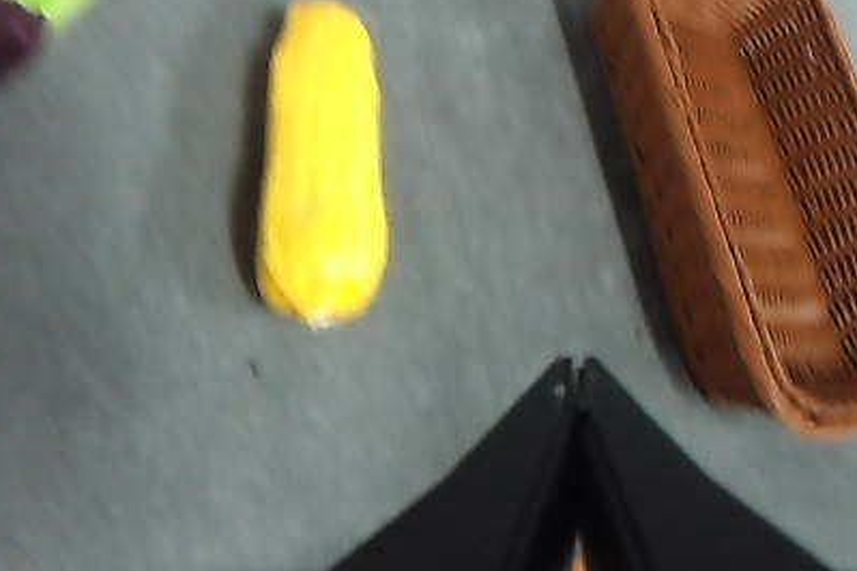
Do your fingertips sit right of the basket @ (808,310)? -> No
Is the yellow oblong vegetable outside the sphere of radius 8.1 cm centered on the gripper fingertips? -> Yes
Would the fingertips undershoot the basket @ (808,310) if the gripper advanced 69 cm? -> No
